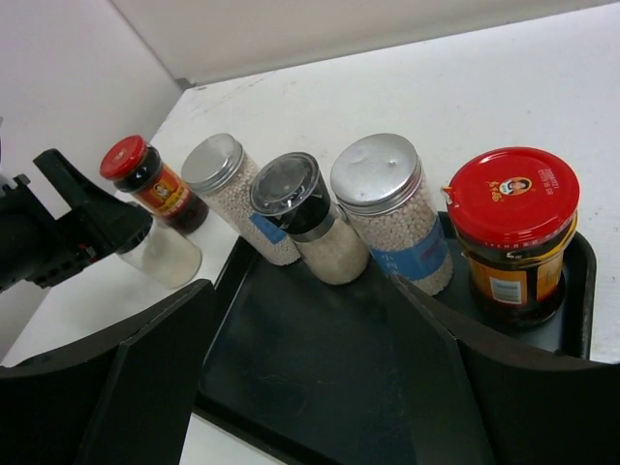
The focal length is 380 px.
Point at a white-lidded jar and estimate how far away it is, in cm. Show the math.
Location: (380, 188)
Edges: (360, 235), (431, 199)
Span in pixels = sqrt((431 - 360)**2 + (235 - 199)**2) = 80 px
Physical span ~ 5.3 cm
Distance from the camera = focal length * physical span / span in pixels = 380 * 5.3 / 80 = 25.2 cm
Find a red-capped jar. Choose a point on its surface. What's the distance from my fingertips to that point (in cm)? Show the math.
Where the fingertips would meet: at (298, 285), depth ~ 14.9 cm
Red-capped jar: at (132, 164), depth ~ 43.7 cm
Ahead = object depth - fingertip depth = 43.7 - 14.9 = 28.8 cm
Right of the fingertips ~ -20.2 cm
Down from the fingertips ~ -10.2 cm
Distance = sqrt(ahead**2 + right**2 + down**2) = sqrt(28.8**2 + (-20.2)**2 + (-10.2)**2) = 36.6 cm
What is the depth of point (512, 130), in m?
0.390
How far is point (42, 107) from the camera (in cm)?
64.6
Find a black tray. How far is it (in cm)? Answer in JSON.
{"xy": [300, 380], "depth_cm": 34.4}
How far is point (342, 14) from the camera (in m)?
0.584
